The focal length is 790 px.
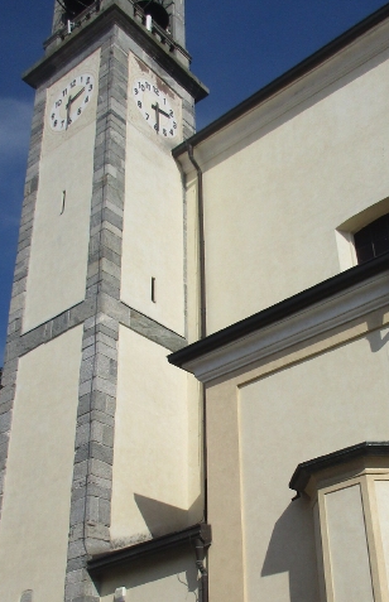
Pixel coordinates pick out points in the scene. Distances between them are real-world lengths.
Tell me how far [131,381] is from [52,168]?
530 centimetres

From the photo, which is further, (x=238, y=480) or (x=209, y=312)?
(x=209, y=312)

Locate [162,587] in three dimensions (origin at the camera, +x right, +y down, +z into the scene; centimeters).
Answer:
(-39, 344, 929)

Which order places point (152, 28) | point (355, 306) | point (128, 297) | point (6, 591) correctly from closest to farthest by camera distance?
point (355, 306) < point (6, 591) < point (128, 297) < point (152, 28)

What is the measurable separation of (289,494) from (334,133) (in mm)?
6473

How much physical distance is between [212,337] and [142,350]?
9.64 feet

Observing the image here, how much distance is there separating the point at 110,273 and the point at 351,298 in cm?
511

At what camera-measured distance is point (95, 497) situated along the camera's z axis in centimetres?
1056

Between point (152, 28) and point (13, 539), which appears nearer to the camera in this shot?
point (13, 539)

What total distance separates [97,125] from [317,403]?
8.15 meters

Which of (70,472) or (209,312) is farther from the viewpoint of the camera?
(209,312)

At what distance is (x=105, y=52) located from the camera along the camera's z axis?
1598cm

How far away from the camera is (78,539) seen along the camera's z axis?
10254mm

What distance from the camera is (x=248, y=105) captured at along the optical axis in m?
14.1

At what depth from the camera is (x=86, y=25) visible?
54.4 feet

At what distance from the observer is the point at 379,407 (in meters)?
8.08

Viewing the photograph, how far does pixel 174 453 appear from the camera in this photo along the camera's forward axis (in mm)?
12175

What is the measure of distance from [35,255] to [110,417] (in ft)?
13.9

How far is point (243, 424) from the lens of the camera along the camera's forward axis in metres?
9.34

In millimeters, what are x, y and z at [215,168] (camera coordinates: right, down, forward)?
(391, -2419, 14926)

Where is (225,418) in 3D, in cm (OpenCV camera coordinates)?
(37, 142, 950)

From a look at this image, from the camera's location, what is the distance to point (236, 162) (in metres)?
14.4

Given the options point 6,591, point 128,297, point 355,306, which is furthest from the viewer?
point 128,297
